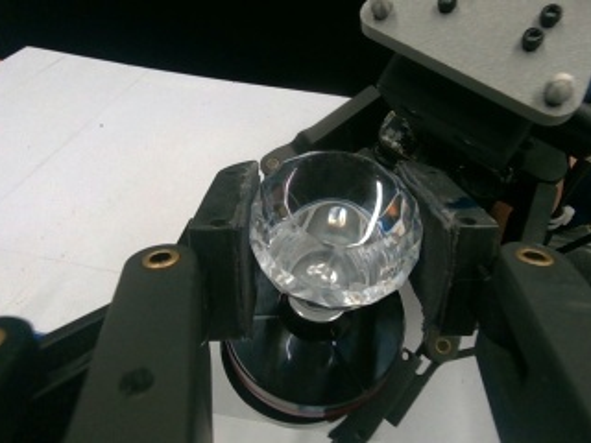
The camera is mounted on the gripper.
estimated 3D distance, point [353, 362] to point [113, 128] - 13.7 in.
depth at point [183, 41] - 31.3 in.
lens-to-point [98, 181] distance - 12.5 in.
